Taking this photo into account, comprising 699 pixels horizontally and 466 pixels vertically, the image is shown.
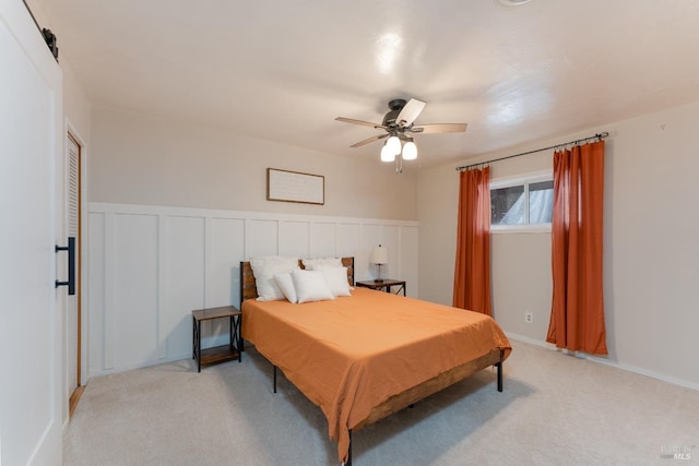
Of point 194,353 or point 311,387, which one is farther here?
point 194,353

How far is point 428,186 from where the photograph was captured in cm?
513

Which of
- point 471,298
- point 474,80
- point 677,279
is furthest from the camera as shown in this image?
point 471,298

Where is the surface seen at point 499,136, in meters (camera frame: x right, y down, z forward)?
(1.77, -1.13, 3.57)

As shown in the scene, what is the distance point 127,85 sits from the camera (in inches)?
95.5

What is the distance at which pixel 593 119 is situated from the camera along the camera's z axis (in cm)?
304

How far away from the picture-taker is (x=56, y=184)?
4.43 feet

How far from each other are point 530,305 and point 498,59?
3.01 m

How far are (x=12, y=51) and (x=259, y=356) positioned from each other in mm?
3015

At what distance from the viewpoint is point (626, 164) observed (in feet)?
10.0

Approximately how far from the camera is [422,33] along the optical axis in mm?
1769

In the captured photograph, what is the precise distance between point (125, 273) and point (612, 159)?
5.04 m

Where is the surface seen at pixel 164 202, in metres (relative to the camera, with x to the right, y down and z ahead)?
(-1.92, -0.32, 3.14)

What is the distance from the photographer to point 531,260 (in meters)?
3.80

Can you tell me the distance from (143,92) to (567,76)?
3.34m

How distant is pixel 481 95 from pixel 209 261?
3.15 metres

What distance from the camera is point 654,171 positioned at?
9.51 ft

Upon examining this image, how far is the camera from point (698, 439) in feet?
6.41

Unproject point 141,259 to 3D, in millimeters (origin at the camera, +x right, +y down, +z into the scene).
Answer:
(-2065, 260, 3006)

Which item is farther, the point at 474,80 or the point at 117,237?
the point at 117,237

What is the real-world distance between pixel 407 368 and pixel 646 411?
1.97 metres

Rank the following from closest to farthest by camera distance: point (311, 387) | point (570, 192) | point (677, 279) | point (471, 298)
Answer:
1. point (311, 387)
2. point (677, 279)
3. point (570, 192)
4. point (471, 298)

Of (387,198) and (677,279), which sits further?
(387,198)
